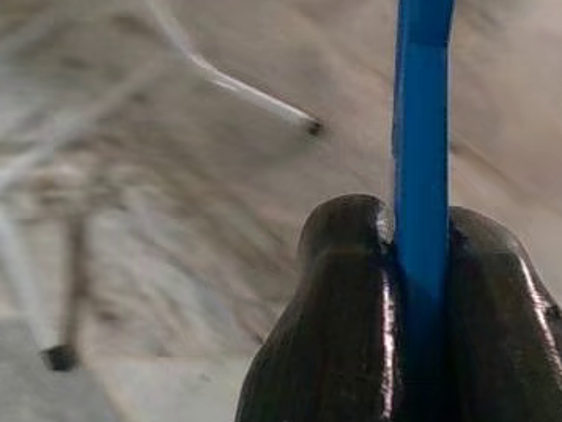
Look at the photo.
How far is the point at (180, 199) from where the picture was taken? Use cm.

94.4

Looking at this photo, what's the depth of the point at (21, 369)? Use cm.

87.5

Distance of the point at (110, 230) from the lens? Use cm.

94.1

